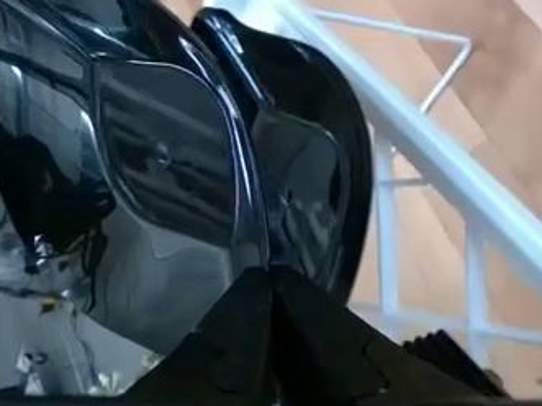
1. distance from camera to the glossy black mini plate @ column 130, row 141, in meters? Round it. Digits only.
0.13
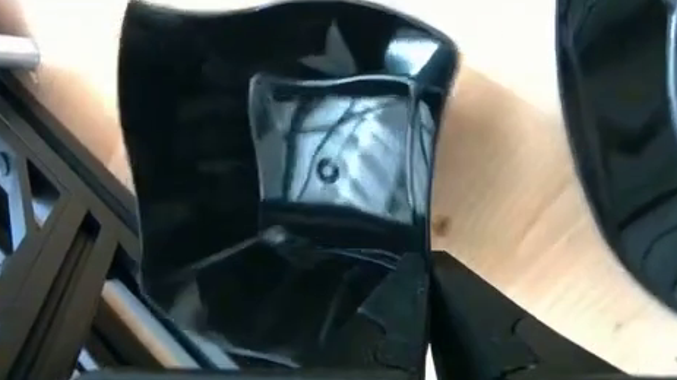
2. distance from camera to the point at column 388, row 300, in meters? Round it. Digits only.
0.08
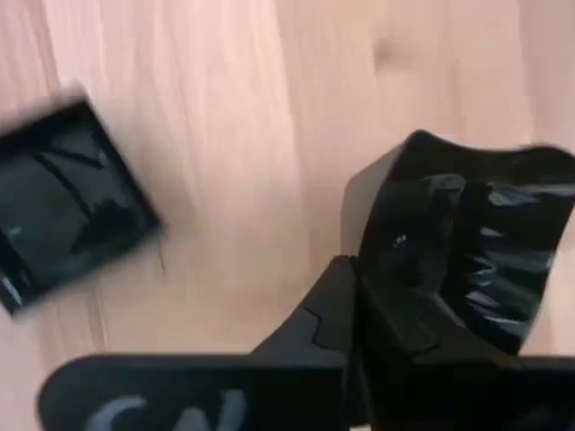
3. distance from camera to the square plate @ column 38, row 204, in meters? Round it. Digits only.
0.15
